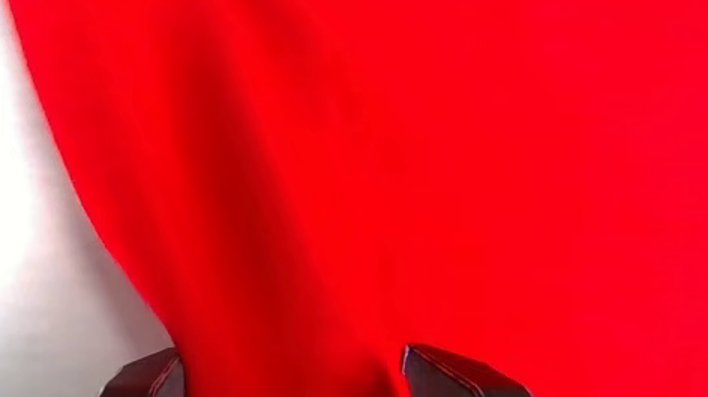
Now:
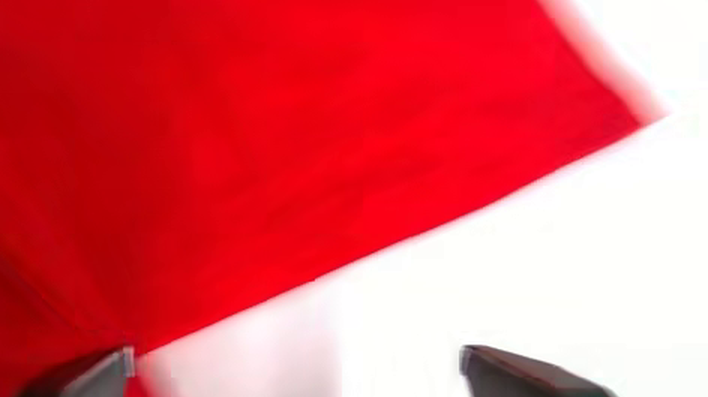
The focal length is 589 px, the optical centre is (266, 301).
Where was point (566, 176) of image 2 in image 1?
out of view
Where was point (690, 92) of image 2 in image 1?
out of view
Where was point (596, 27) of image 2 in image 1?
out of view
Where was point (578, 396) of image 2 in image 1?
on the gripper
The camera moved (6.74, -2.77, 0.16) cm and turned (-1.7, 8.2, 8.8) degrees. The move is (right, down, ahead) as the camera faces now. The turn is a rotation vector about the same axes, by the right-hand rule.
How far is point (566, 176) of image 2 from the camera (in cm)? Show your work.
In image 1: out of view, so can't triangulate
Depth ≈ 16.7 cm
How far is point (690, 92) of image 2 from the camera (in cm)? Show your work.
In image 1: out of view, so can't triangulate
Depth ≈ 19.4 cm
